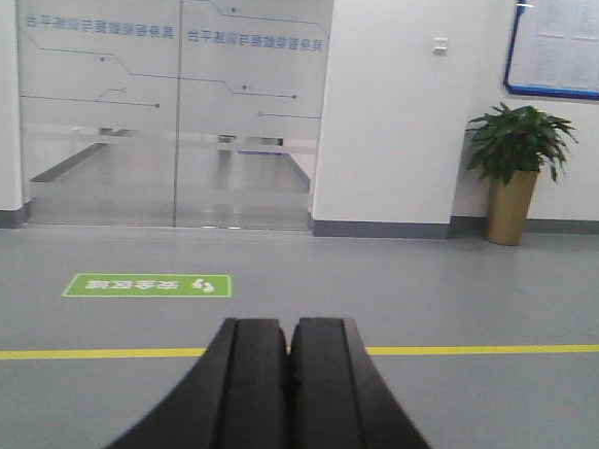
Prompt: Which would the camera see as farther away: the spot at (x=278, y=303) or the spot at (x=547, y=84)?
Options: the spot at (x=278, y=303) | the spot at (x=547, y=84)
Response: the spot at (x=547, y=84)

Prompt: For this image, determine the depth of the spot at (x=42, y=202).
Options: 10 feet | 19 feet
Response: 10 feet

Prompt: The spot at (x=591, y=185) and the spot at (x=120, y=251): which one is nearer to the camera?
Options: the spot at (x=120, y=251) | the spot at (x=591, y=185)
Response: the spot at (x=120, y=251)

